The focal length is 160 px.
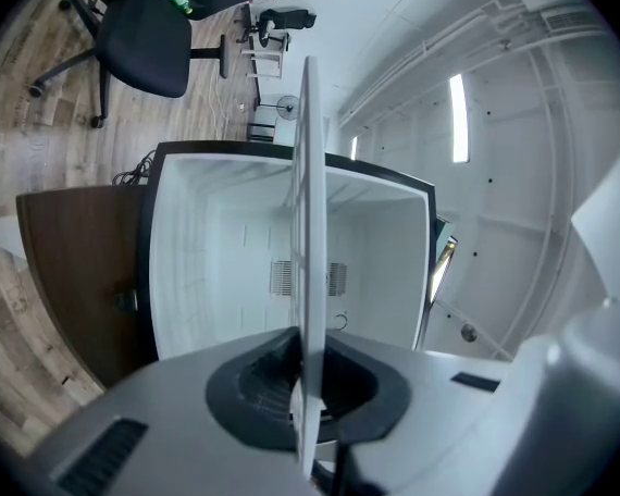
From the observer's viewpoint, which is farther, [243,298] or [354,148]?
[354,148]

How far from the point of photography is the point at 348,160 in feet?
0.70

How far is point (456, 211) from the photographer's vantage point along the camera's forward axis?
2.11 m

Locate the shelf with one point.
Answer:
(309, 188)

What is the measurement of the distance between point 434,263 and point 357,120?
5446mm

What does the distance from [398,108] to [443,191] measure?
2.60 meters

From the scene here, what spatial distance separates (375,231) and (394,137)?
4.55 metres

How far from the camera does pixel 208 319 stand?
317 millimetres

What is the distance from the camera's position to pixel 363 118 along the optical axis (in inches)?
151.17

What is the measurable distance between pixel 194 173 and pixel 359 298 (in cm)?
45.7

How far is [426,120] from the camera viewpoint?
2429 millimetres

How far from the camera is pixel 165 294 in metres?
0.18

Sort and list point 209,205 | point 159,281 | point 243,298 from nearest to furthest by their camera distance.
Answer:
1. point 159,281
2. point 209,205
3. point 243,298

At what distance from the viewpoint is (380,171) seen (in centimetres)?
22.5

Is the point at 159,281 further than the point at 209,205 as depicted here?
No

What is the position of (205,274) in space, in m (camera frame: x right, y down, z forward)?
(-0.226, 0.058, 0.315)

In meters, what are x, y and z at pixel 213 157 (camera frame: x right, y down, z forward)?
(-0.120, -0.115, 0.173)

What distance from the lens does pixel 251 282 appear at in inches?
14.88
